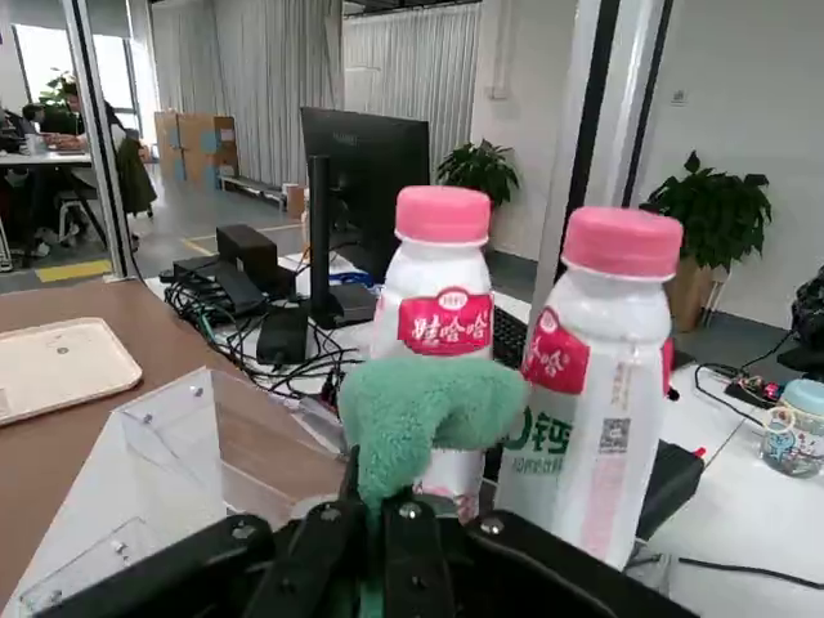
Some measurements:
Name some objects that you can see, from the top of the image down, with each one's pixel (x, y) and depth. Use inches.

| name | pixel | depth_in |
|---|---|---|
| black computer monitor | [372, 157] | 35.8 |
| white bottle | [435, 300] | 8.1 |
| black keyboard | [510, 334] | 40.3 |
| black power adapter | [282, 337] | 35.6 |
| white plastic tray | [56, 366] | 31.4 |
| glass mug | [792, 444] | 25.8 |
| clear acrylic box | [204, 447] | 16.1 |
| white bottle | [578, 462] | 7.4 |

